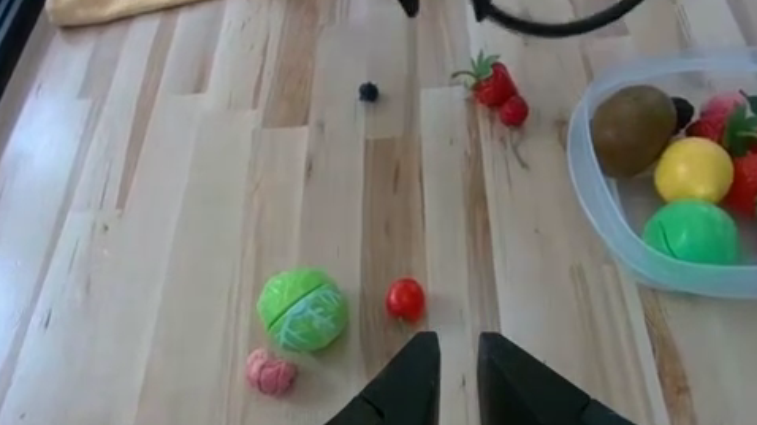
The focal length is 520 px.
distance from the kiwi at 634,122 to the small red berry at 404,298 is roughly 178 mm
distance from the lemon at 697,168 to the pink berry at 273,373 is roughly 278 mm
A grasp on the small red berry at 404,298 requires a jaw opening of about 23 mm.
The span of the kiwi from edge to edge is 53 mm.
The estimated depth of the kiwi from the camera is 315 mm.
